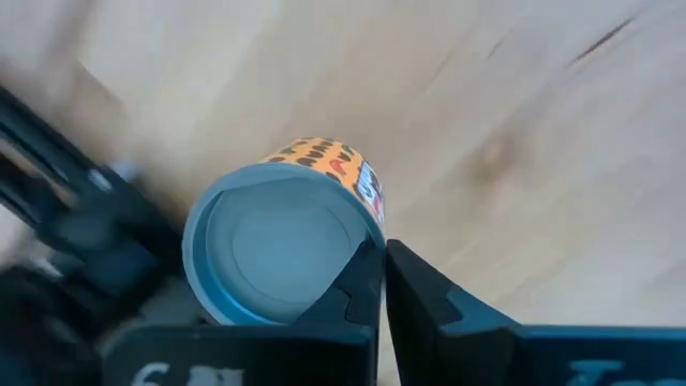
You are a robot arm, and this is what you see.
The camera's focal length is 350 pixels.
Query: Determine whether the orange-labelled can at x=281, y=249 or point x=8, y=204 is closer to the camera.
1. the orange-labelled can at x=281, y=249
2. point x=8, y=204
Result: 1
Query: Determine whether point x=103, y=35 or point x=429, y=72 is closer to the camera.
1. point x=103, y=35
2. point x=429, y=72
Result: 2
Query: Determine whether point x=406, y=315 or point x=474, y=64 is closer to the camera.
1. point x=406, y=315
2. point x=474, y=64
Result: 1
